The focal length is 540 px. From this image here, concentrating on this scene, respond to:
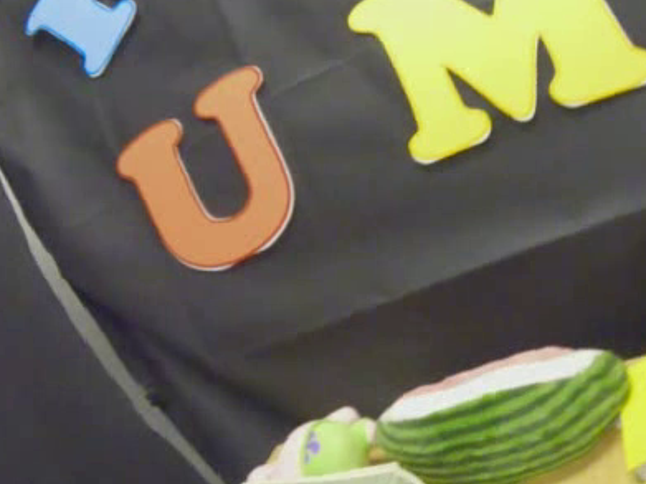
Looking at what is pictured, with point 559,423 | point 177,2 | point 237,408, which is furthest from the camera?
point 237,408

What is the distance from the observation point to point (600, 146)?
2.183 feet

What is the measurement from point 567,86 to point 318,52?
14.75 inches

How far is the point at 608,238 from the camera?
68.4 cm

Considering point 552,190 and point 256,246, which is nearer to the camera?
point 552,190

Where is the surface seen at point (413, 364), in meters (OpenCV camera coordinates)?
(0.145, 0.227, 0.852)

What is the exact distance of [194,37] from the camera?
2.905 feet

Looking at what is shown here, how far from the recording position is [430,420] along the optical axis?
0.534 metres

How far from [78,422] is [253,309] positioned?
448 millimetres

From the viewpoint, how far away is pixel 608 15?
62.3 centimetres

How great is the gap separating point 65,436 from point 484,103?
98.0cm

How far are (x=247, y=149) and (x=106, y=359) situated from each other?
60.7cm

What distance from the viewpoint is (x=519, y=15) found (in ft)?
2.212

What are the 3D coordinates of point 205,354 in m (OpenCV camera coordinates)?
(-0.235, 0.233, 1.017)

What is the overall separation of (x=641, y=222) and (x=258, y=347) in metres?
0.683

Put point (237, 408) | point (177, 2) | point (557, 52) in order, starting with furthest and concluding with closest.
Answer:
1. point (237, 408)
2. point (177, 2)
3. point (557, 52)

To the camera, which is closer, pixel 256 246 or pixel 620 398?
pixel 620 398

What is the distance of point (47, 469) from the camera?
0.851 m

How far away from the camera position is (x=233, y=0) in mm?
843

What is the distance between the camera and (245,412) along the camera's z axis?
1.028 metres

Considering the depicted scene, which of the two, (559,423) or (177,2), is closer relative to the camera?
(559,423)

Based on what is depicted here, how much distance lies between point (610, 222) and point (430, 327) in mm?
333

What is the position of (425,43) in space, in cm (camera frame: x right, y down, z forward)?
(12.4, -33.4, 73.7)
